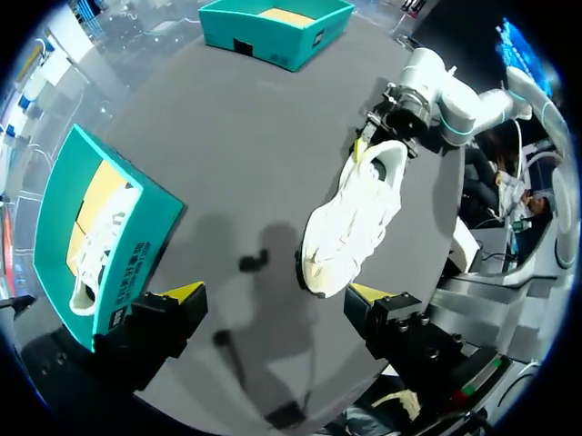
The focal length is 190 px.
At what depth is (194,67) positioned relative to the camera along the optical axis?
0.346m

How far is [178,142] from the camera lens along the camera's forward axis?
0.330 metres

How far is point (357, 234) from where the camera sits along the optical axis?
26.2 cm

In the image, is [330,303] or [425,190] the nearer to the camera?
[330,303]

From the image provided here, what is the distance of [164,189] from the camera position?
12.59 inches

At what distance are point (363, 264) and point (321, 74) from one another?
0.467 metres

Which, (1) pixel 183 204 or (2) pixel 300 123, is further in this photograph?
(2) pixel 300 123

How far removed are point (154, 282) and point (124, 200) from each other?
17.1 cm

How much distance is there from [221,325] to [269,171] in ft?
1.014

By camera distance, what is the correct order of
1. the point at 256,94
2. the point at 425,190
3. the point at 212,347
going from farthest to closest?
the point at 425,190 > the point at 256,94 > the point at 212,347

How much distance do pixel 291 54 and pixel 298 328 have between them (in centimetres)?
58.6

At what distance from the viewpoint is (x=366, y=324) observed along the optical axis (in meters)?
0.078

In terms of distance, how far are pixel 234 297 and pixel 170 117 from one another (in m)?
0.402

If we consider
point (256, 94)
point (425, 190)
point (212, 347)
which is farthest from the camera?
point (425, 190)

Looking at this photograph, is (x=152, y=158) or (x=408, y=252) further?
(x=408, y=252)

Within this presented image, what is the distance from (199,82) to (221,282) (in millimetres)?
452

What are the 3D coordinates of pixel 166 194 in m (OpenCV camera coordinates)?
(-0.182, -0.035, 0.257)

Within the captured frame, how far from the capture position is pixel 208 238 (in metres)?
0.325

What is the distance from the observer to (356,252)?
26.6 centimetres

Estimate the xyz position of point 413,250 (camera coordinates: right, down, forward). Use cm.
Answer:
(30.0, 7.7, 37.2)

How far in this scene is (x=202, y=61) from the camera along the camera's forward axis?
13.79 inches

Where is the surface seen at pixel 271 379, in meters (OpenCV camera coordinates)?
(-0.029, 0.355, 0.310)

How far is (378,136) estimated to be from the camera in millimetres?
330
